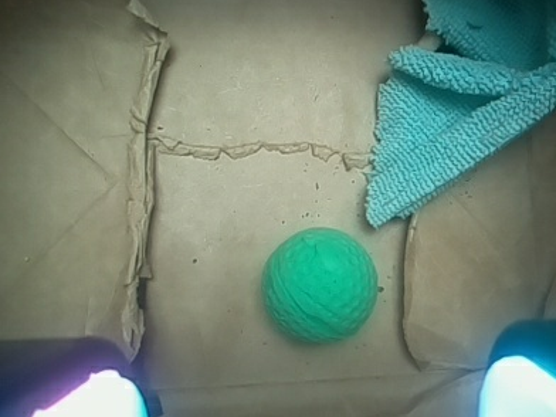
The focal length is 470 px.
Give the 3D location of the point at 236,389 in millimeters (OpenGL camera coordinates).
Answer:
(-16, -71, -183)

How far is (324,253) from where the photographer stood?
0.524 ft

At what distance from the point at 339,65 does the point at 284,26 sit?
1.12 inches

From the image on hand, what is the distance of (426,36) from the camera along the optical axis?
177 millimetres

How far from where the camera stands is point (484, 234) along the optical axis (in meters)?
0.192

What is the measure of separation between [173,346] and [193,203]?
0.057 m

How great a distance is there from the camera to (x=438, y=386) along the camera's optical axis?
0.612ft

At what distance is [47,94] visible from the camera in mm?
185

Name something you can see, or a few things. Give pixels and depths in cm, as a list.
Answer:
- green ball (318, 285): 15.6 cm
- crumpled teal terry cloth (488, 68): 16.0 cm

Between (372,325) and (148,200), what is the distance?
0.336ft

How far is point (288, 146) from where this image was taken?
7.60 inches

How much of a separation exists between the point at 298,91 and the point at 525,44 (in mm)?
89

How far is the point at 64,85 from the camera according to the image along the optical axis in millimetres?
186

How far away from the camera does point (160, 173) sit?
0.619 ft

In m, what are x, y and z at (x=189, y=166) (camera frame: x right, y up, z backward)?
(-0.036, 0.017, -0.190)
